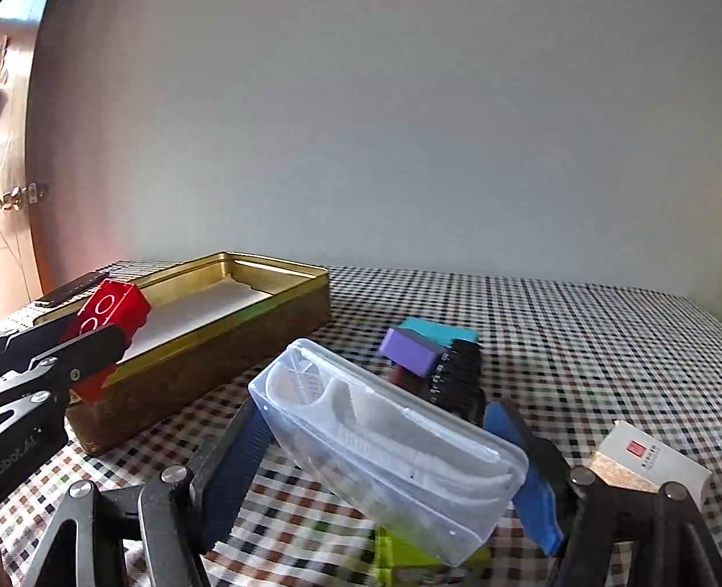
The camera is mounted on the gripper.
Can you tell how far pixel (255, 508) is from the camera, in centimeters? 14.4 cm
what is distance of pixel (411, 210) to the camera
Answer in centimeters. 49.0 cm
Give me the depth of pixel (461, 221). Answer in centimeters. 47.6 cm
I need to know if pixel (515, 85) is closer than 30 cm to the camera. No
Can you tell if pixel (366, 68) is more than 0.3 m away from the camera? Yes
